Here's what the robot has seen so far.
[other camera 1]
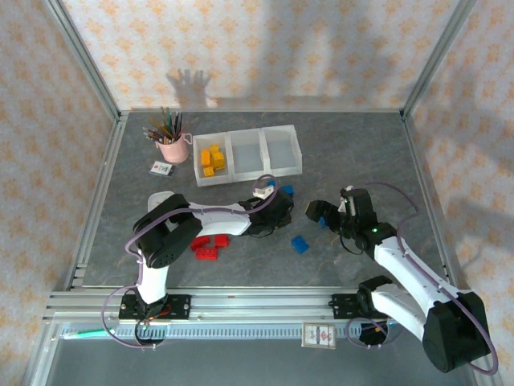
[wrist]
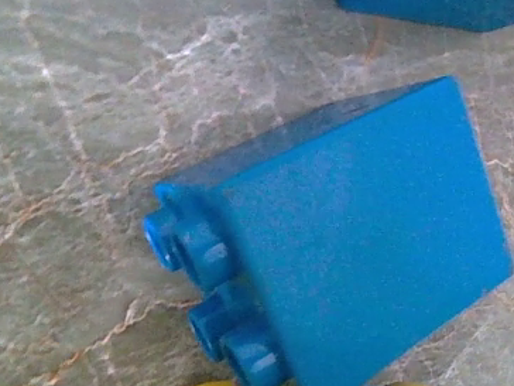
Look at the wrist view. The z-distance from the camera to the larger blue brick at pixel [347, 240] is 6.8 centimetres.
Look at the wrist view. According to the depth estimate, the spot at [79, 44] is 8.6 centimetres from the camera.
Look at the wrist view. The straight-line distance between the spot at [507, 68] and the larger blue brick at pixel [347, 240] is 7.7 centimetres.
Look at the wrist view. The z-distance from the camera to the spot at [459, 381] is 11.7 centimetres.
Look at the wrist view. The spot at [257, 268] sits 6.4 centimetres from the camera.
